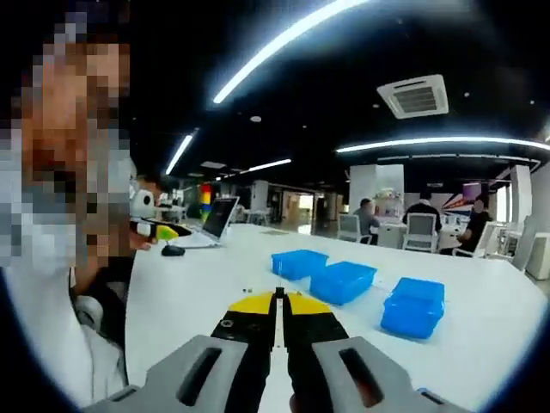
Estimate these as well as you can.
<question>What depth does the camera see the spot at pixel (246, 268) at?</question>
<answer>0.58 m</answer>
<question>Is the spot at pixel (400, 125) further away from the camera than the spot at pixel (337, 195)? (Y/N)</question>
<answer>N</answer>
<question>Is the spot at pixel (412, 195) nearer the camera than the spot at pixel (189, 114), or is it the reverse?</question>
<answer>the spot at pixel (189, 114)</answer>
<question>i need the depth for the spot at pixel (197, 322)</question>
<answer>0.25 m</answer>
